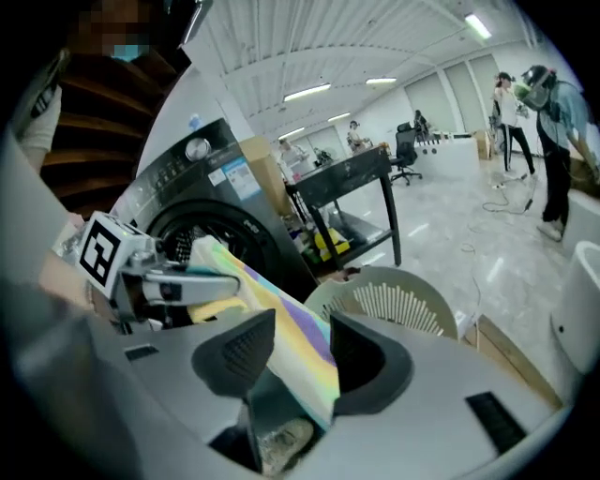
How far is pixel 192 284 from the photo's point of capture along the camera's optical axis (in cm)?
11.8

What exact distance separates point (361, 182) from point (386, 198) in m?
0.225

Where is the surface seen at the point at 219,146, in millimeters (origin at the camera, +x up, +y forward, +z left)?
(251, 301, 219)

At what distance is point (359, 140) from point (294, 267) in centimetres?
413.8

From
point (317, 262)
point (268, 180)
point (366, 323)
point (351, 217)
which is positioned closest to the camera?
point (366, 323)

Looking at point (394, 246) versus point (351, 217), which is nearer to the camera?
point (394, 246)

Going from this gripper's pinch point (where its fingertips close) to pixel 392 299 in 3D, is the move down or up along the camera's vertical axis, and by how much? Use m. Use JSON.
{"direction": "down", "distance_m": 0.120}

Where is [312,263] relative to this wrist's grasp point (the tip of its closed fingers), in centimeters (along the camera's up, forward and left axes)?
(-10.6, 88.9, -7.7)

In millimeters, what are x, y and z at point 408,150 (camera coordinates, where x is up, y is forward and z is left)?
(1630, 1918, -1882)

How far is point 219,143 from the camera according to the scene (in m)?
0.299

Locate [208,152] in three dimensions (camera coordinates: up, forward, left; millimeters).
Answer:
(234, 293, 246)

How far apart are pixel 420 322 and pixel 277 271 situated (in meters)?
0.462

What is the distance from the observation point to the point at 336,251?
2.531ft

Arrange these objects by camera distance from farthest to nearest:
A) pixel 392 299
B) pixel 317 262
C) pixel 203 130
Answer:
1. pixel 317 262
2. pixel 392 299
3. pixel 203 130

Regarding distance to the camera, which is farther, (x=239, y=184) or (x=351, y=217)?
(x=351, y=217)

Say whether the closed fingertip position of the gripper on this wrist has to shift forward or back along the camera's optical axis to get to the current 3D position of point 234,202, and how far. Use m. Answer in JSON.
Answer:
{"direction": "forward", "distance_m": 0.246}

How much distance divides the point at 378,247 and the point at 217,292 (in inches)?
54.42

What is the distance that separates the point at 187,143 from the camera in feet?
0.871

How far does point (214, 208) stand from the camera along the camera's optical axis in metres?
0.349

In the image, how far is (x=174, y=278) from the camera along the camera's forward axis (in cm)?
10.8

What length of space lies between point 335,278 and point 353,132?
421.1cm

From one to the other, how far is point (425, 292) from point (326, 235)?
20.05 inches

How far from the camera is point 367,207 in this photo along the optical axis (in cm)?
210.1

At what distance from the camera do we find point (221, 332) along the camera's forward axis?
63 millimetres

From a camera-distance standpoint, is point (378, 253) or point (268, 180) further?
point (378, 253)

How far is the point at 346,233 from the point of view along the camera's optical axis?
1.021 metres

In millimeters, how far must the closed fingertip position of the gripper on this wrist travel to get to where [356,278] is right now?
335
